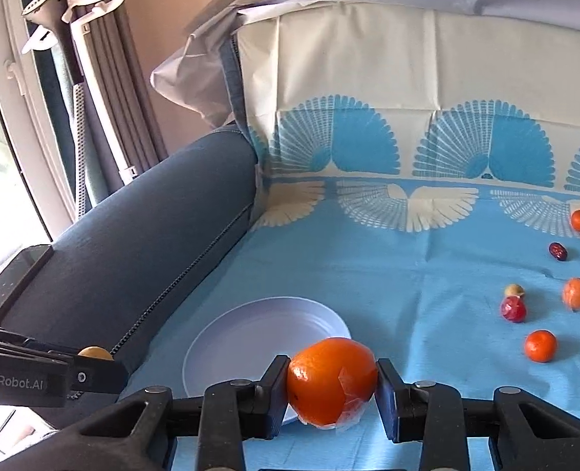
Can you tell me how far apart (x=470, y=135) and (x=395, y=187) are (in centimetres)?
17.6

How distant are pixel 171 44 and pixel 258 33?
41.2cm

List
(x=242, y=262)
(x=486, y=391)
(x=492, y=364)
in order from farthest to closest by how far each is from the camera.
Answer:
(x=242, y=262) → (x=492, y=364) → (x=486, y=391)

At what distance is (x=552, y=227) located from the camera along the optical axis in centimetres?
52.3

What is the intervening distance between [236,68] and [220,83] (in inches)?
2.56

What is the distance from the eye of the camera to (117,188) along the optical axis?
107.3 centimetres

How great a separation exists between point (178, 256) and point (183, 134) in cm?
69.7

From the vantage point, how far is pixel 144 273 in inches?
20.20

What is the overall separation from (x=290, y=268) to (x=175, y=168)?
28.2cm

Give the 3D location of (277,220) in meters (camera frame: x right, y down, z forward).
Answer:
(-0.024, -0.028, 0.740)

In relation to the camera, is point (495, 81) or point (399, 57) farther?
point (399, 57)

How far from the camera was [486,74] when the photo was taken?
0.581 m

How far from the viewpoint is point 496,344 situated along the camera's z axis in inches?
14.65

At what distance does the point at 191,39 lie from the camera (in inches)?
29.06

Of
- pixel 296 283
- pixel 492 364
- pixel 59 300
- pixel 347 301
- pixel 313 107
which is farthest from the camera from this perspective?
pixel 313 107

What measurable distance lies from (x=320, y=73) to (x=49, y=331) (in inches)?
24.70

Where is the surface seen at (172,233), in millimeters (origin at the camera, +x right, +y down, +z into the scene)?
(-182, -5, 575)

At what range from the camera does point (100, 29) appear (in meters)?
0.874

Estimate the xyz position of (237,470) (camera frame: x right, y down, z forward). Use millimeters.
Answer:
(-10, 41, 58)

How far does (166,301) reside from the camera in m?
0.543

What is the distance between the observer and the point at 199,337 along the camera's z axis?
46.0cm

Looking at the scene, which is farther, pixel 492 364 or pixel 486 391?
pixel 492 364

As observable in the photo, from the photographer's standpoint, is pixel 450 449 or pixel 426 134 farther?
pixel 426 134
